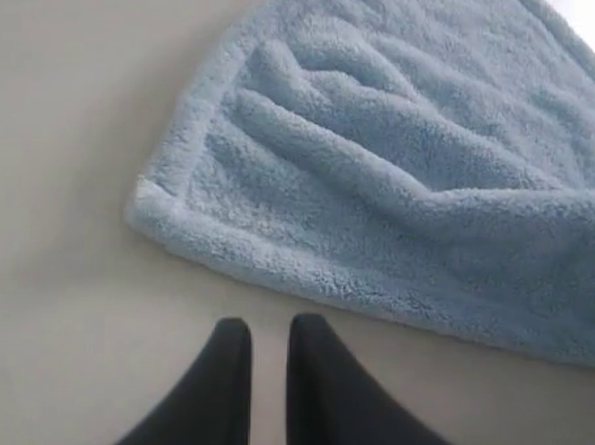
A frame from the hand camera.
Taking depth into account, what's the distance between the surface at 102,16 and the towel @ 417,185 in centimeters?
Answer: 16.1 centimetres
